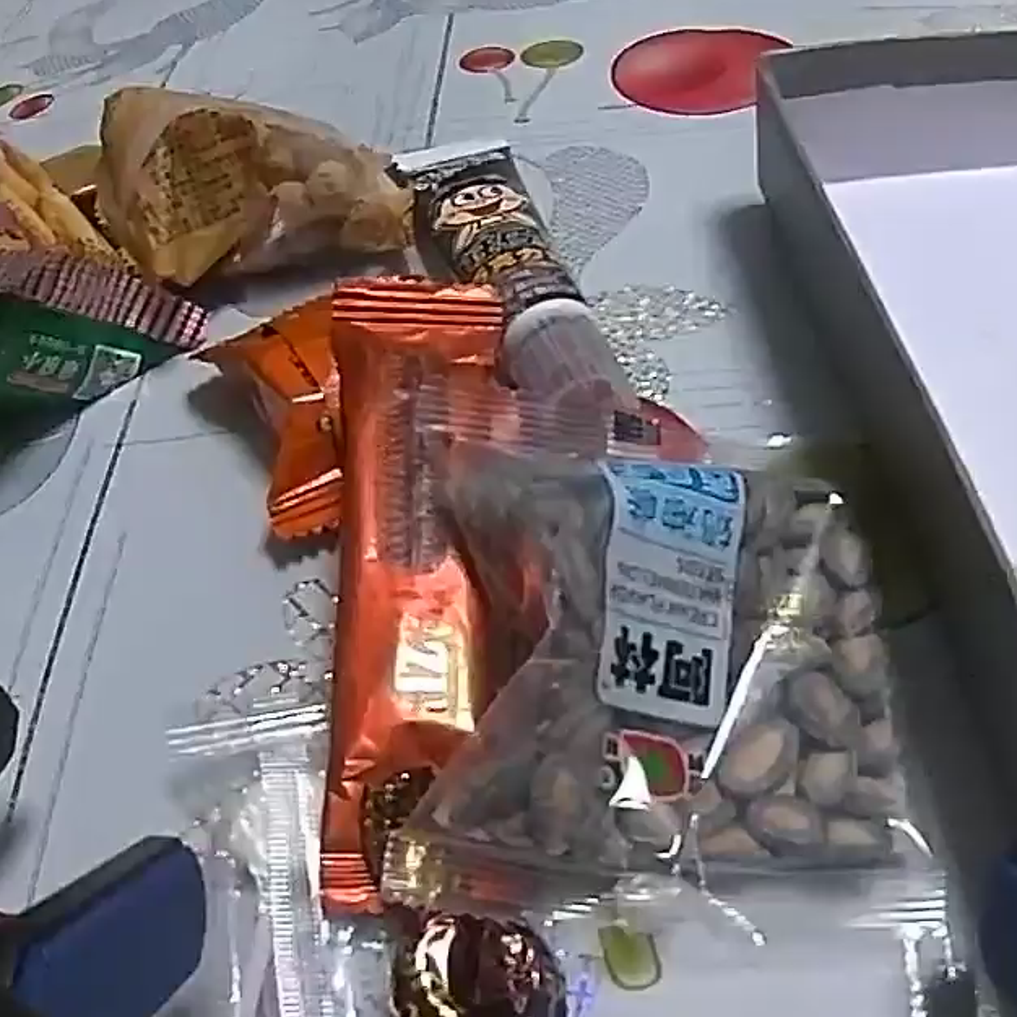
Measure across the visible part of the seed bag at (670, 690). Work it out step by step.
Real span: about 6.6 cm
Endpoints: (656, 876), (688, 463)
Span in pixels = sqrt((688 - 656)^2 + (876 - 463)^2) = 414 px
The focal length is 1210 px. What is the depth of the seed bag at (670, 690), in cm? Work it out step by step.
Distance from the camera = focal length * real span / span in pixels = 1210 * 6.6 / 414 = 19.3 cm
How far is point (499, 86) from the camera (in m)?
0.345
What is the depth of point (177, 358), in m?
0.277
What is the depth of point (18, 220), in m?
0.231
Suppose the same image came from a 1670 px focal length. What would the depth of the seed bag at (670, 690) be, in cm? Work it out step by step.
Distance from the camera = focal length * real span / span in pixels = 1670 * 6.6 / 414 = 26.6 cm
